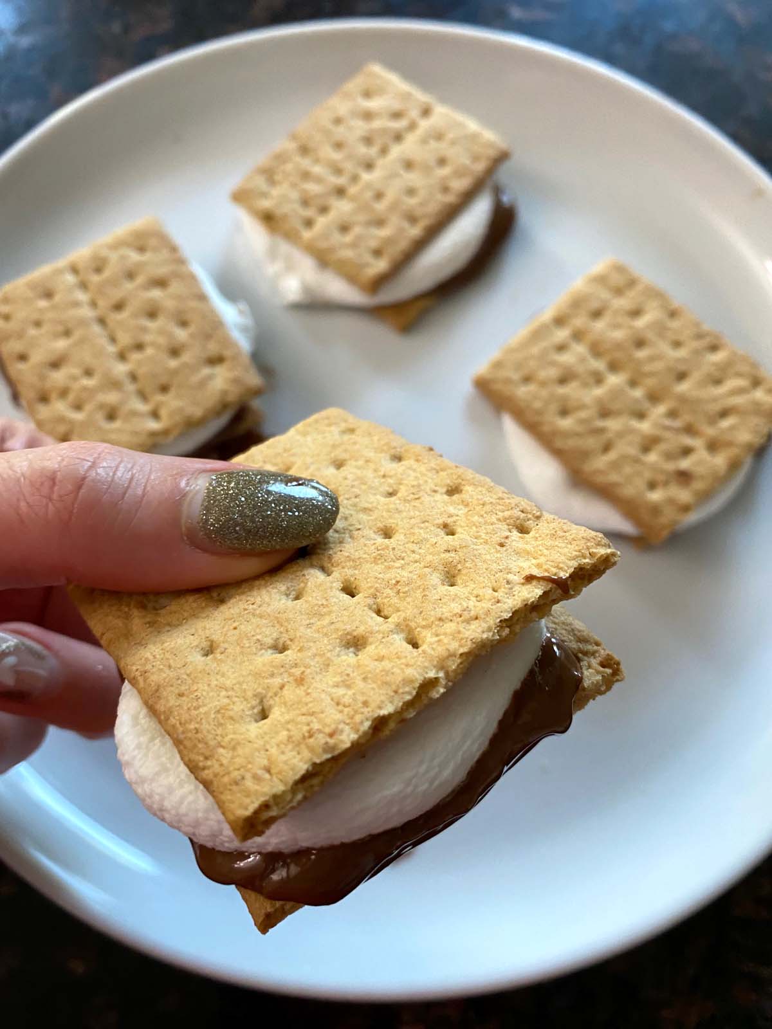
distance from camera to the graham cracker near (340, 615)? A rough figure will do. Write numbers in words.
One hundred fifty-six millimetres
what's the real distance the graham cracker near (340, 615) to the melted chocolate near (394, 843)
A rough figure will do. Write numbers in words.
Thirty-five millimetres
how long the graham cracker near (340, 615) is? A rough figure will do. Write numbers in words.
Fifty-nine millimetres
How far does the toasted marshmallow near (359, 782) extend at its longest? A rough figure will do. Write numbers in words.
Fifty millimetres
